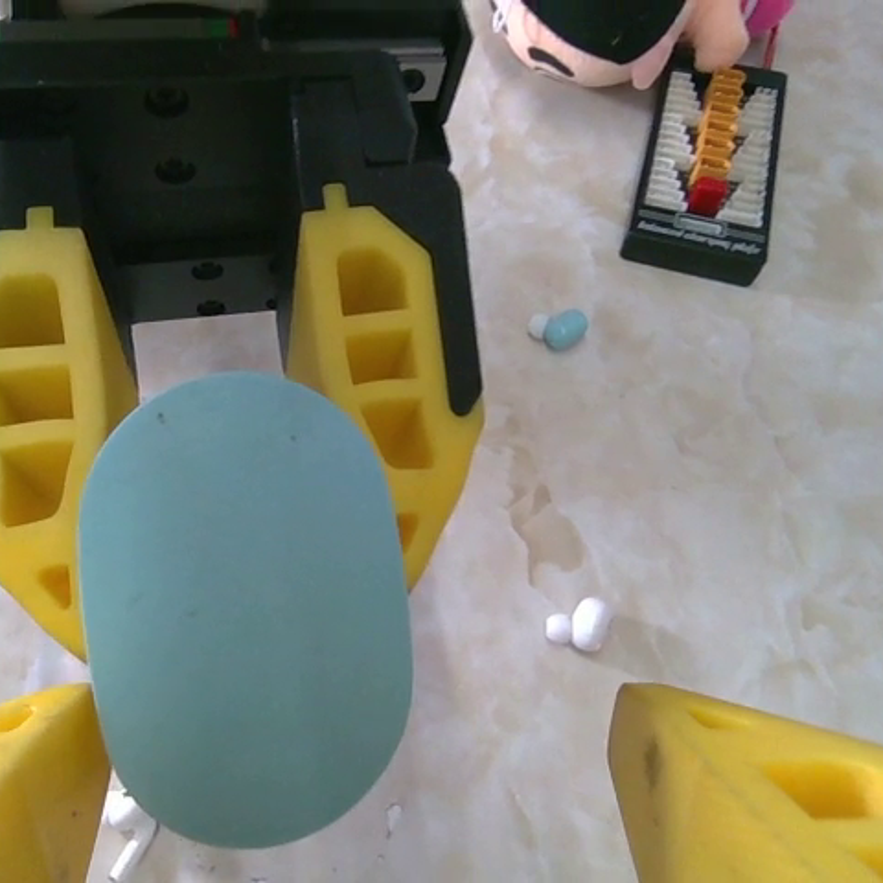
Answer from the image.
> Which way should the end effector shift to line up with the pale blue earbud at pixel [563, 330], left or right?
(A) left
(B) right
(B) right
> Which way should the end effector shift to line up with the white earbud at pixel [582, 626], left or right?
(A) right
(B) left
(A) right
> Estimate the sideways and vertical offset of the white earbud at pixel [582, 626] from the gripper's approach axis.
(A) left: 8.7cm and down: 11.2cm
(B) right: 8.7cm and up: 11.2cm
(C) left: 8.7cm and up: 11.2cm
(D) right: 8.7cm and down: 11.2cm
(D) right: 8.7cm and down: 11.2cm
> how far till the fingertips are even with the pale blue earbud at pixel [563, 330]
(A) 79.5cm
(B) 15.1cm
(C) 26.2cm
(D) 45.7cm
(C) 26.2cm
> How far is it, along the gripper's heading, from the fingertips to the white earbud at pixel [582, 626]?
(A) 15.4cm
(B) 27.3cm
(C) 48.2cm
(A) 15.4cm
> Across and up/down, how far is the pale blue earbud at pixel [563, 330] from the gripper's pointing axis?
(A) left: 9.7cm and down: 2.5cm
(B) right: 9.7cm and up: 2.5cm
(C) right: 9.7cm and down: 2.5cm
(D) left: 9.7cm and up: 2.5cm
(C) right: 9.7cm and down: 2.5cm
